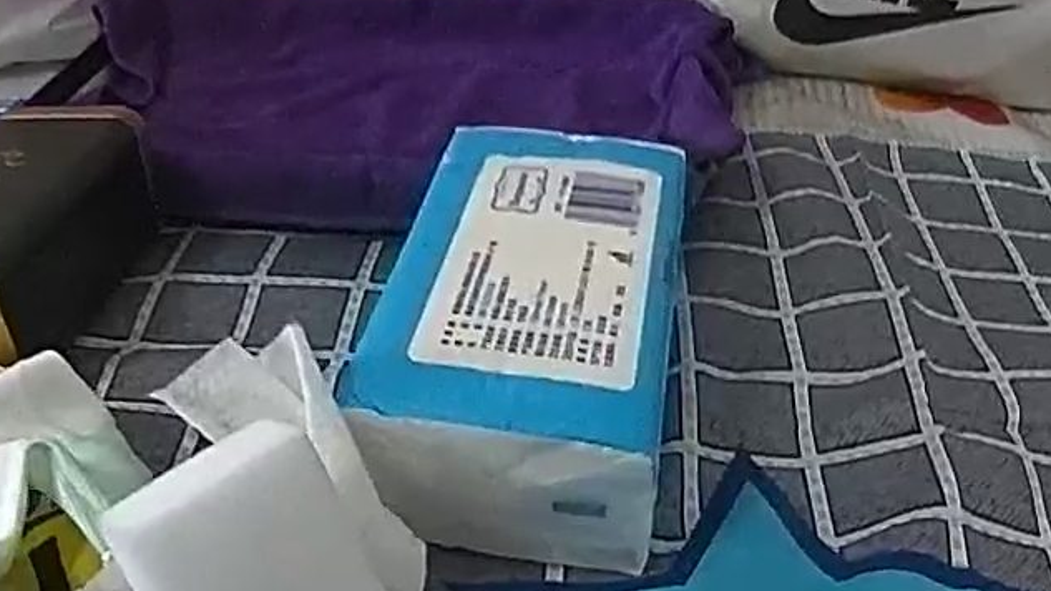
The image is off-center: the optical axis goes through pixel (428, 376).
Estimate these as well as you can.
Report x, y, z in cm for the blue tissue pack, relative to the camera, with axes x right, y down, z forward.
(1.5, -0.7, 28.3)
